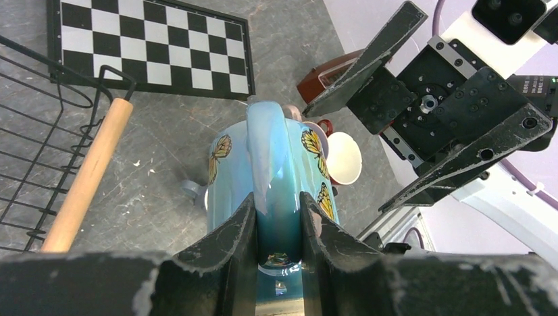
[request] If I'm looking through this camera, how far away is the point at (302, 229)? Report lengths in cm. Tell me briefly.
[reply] Its depth is about 9.1 cm.
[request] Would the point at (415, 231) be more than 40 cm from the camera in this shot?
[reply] Yep.
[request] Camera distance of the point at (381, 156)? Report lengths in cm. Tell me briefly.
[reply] That's 81.2 cm.
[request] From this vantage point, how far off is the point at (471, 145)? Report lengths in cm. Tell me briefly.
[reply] I'd say 20.1 cm.
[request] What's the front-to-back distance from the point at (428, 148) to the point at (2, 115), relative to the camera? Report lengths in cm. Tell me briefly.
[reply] Roughly 12.7 cm farther from the camera.
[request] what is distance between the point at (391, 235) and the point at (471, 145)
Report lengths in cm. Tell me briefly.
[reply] That's roughly 63.7 cm.
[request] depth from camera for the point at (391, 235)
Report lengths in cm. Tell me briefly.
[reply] About 77.6 cm.
